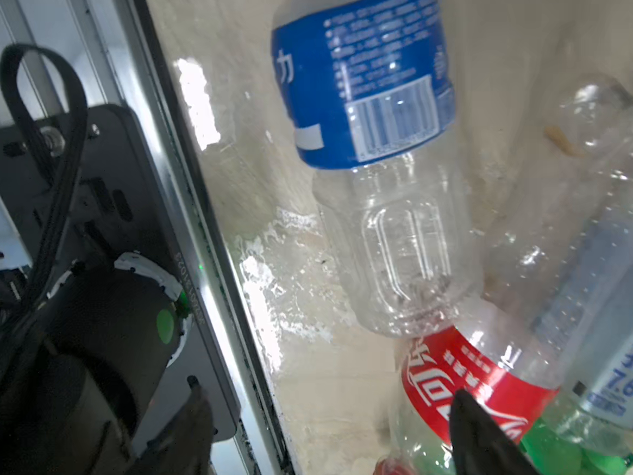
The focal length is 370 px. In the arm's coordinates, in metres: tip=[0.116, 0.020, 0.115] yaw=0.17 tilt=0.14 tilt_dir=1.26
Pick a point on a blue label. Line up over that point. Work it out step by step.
Blue label: pixel (363, 55)
Where the gripper would land: (313, 226)
Offset right in the image ≈ 0.014 m
Offset up in the image ≈ 0.080 m
Image right, in the arm's axes = (cos(yaw), sin(yaw)) = (cos(0.17), sin(0.17)) = (0.986, 0.169)
Image up, in the arm's axes = (-sin(yaw), cos(yaw)) = (-0.169, 0.986)
Move = offset right × image right + offset up × image up = 0.014 × (0.986, 0.169) + 0.080 × (-0.169, 0.986) = (0.000, 0.081) m
New position = tip + move = (0.116, 0.020) + (0.000, 0.081) = (0.116, 0.101) m
Distance to move = √(0.000² + 0.081²) = 0.081 m
Lined up before moving (within 0.02 m)? 0.081 ≥ 0.02, so no
